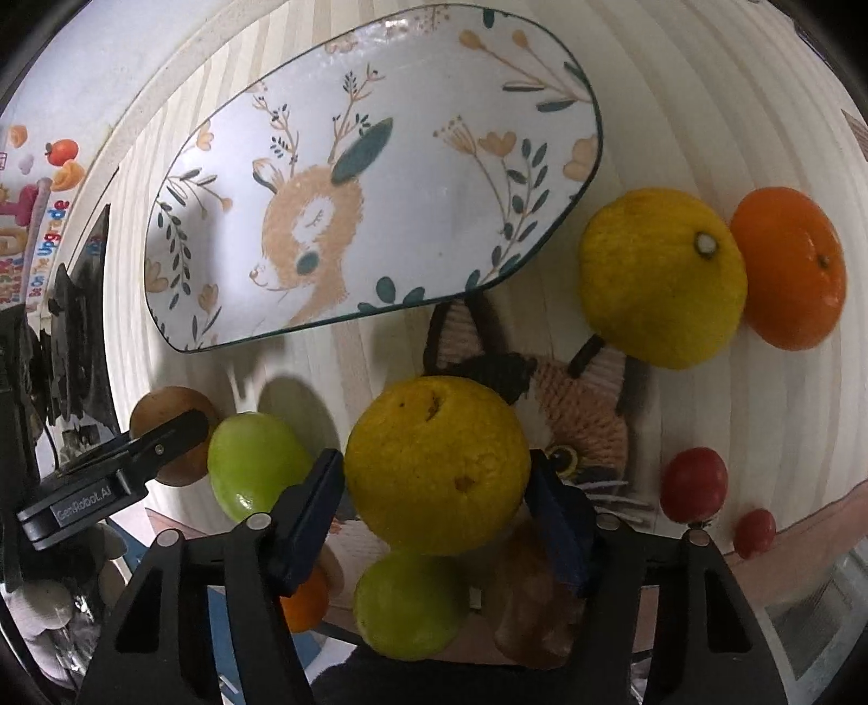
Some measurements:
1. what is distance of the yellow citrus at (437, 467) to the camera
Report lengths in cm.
Around 9.0 cm.
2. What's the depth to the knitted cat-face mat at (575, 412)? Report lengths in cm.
Around 12.5 cm.
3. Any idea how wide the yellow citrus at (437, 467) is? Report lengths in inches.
Around 2.3 in.
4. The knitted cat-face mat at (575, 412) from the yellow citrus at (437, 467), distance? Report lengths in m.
Around 0.067 m.
